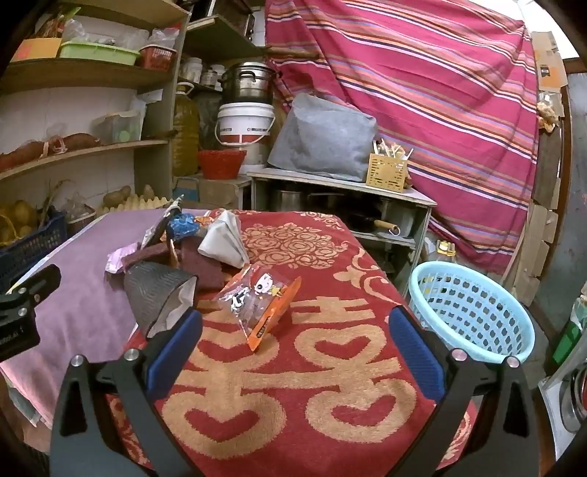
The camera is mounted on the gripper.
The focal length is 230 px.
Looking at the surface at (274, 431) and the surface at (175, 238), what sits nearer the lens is the surface at (274, 431).
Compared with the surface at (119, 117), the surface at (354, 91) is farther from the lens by 45.3cm.
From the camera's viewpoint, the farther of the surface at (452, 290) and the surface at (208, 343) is the surface at (452, 290).
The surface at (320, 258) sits 38.2cm from the camera.
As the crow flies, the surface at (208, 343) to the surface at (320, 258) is 23.8cm.
